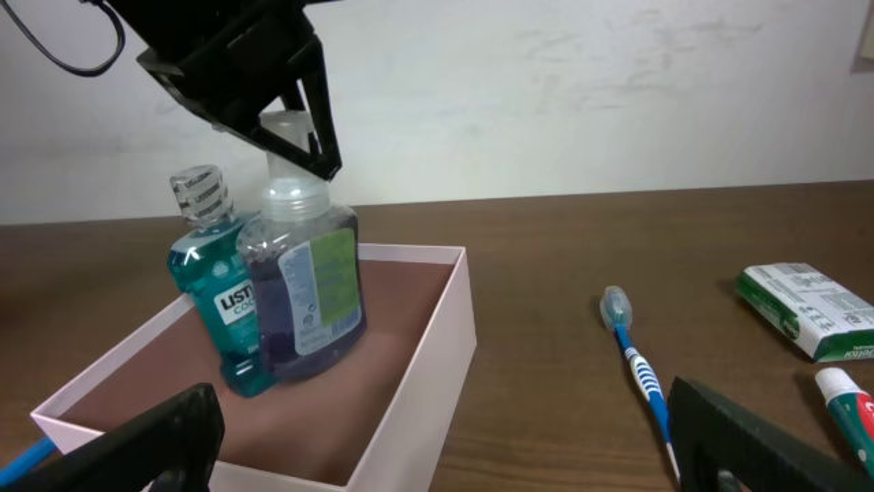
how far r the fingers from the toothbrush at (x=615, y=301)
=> It measures 30.2 centimeters.
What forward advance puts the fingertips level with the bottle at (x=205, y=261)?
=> 18.7 centimeters more.
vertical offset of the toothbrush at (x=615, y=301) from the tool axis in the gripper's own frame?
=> Move the gripper 12.0 centimeters down.
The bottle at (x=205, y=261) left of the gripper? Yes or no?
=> Yes.
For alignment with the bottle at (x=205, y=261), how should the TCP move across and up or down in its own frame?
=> Move the gripper 15.1 centimeters left and 6.0 centimeters down.
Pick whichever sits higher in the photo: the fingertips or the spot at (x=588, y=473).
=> The fingertips are higher in the photo.
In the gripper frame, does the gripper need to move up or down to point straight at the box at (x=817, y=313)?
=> To aim directly at the box at (x=817, y=313), the end effector must shift, in its own frame, down.
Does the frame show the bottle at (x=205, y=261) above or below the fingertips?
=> In the frame, the bottle at (x=205, y=261) is above the fingertips.
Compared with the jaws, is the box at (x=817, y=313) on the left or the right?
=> Right!
